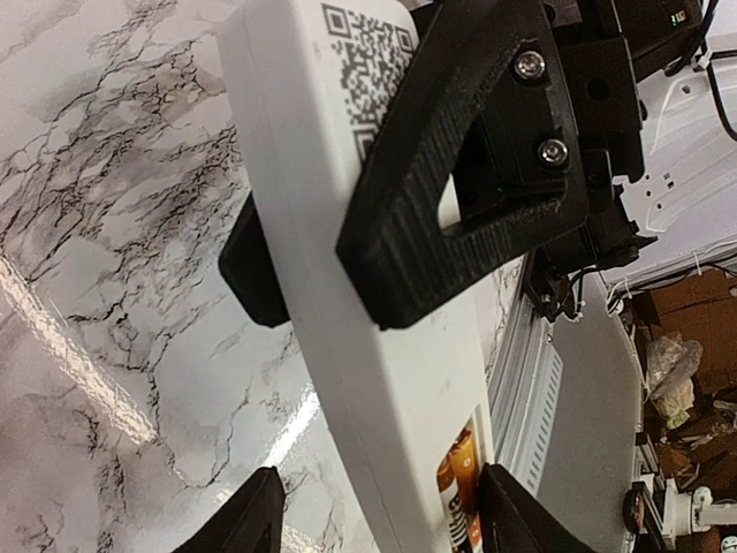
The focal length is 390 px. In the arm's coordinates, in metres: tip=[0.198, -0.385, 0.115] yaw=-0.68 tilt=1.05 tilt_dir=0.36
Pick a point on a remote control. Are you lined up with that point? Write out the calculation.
Remote control: pixel (392, 393)
Where the gripper would land if lowered straight down: (379, 486)
Error right in the image ≈ -0.029 m (measured in the arm's xy plane; from this camera angle, the point appears right of the landing spot)
Error up in the image ≈ 0.019 m
Image right, in the arm's axes = (cos(yaw), sin(yaw)) = (cos(-0.68), sin(-0.68)) = (0.778, -0.629)
Image up, in the arm's axes = (-sin(yaw), cos(yaw)) = (0.629, 0.778)
Move = error right × image right + error up × image up = -0.029 × (0.778, -0.629) + 0.019 × (0.629, 0.778) = (-0.011, 0.033) m
New position = tip + move = (0.198, -0.385) + (-0.011, 0.033) = (0.187, -0.352) m
Distance to move = √((-0.011)² + 0.033²) = 0.035 m
Lined up (within 0.02 m)? 0.035 ≥ 0.02, so no
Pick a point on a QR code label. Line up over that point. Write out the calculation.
QR code label: pixel (366, 58)
Where the gripper would land if lowered straight down: (379, 486)
Error right in the image ≈ -0.049 m
Error up in the image ≈ 0.061 m
Image right, in the arm's axes = (cos(yaw), sin(yaw)) = (cos(-0.68), sin(-0.68)) = (0.778, -0.629)
Image up, in the arm's axes = (-sin(yaw), cos(yaw)) = (0.629, 0.778)
Move = error right × image right + error up × image up = -0.049 × (0.778, -0.629) + 0.061 × (0.629, 0.778) = (0.000, 0.078) m
New position = tip + move = (0.198, -0.385) + (0.000, 0.078) = (0.198, -0.307) m
Distance to move = √(0.000² + 0.078²) = 0.078 m
Lined up to begin with (within 0.02 m)? 0.078 ≥ 0.02, so no
